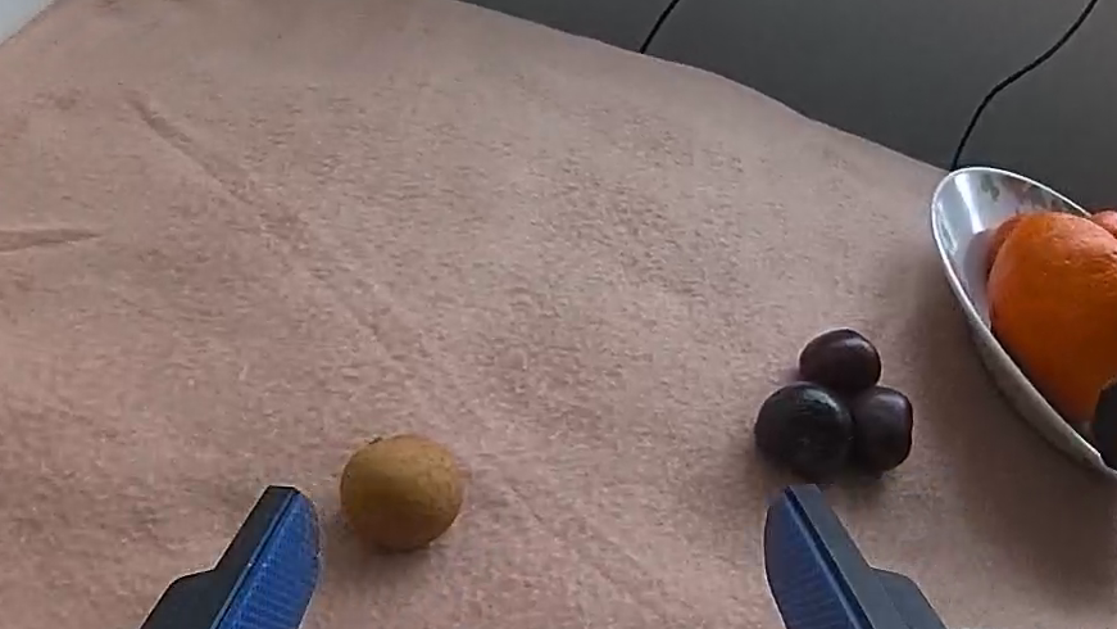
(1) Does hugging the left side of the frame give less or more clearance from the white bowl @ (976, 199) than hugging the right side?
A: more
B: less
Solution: A
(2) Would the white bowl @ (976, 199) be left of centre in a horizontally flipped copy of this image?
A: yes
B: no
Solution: A
